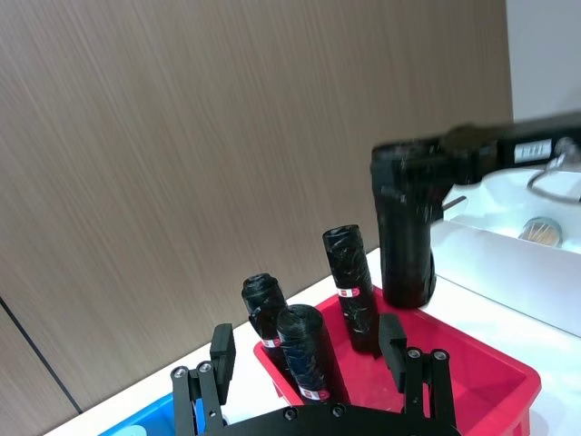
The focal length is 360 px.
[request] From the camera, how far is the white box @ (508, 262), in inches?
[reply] 16.6 in
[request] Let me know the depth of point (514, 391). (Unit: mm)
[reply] 278 mm
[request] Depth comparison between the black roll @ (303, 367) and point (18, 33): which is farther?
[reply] point (18, 33)
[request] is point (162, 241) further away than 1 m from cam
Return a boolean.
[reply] false
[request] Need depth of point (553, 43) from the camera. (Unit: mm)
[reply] 689 mm
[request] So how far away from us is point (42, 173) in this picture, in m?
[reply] 0.437 m
